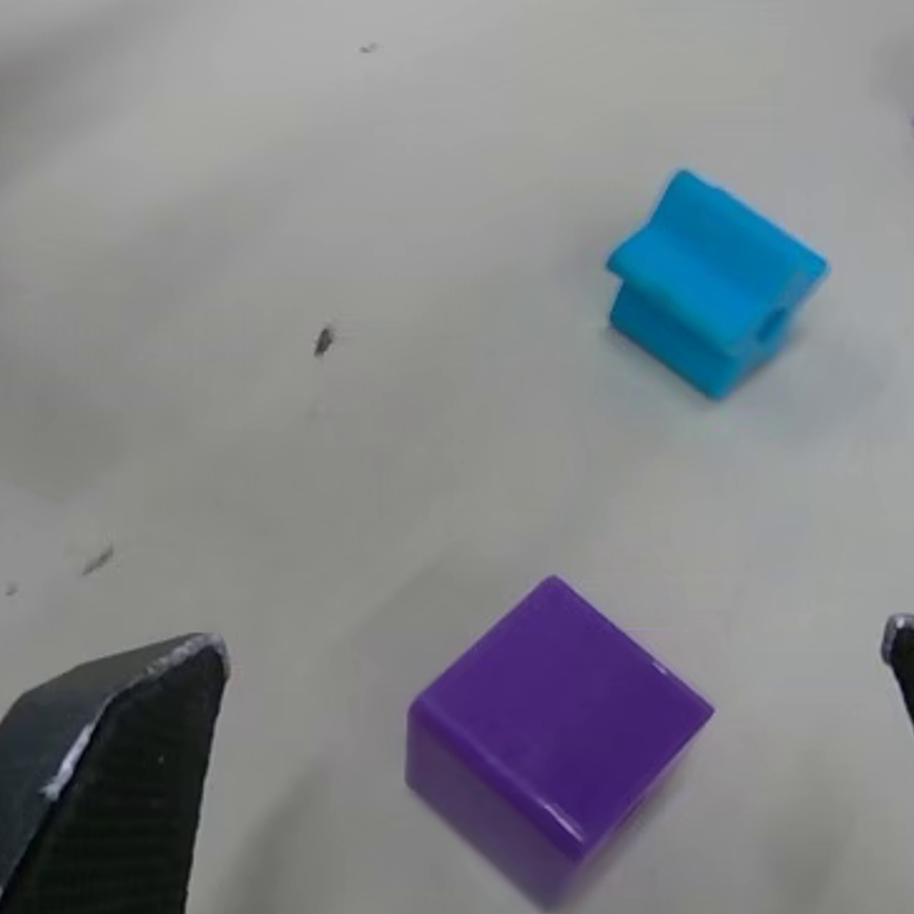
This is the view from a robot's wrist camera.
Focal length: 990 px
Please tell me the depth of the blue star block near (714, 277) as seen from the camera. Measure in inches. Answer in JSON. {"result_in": 6.7}
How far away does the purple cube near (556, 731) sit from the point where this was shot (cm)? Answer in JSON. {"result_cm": 11.4}
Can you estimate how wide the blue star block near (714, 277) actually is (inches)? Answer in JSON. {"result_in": 1.3}
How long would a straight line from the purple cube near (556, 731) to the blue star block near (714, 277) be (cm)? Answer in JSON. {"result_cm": 9.7}
